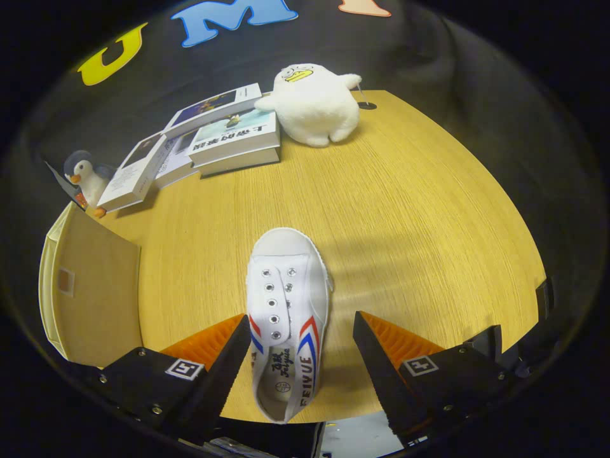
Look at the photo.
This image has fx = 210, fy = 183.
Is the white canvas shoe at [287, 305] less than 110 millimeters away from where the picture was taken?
no
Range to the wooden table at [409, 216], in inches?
10.4 inches
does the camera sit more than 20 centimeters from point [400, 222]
yes
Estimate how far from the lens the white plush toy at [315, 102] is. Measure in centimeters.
27.9 centimeters
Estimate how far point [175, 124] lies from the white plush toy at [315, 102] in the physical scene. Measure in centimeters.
31.8 centimeters
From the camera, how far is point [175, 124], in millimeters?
348 millimeters
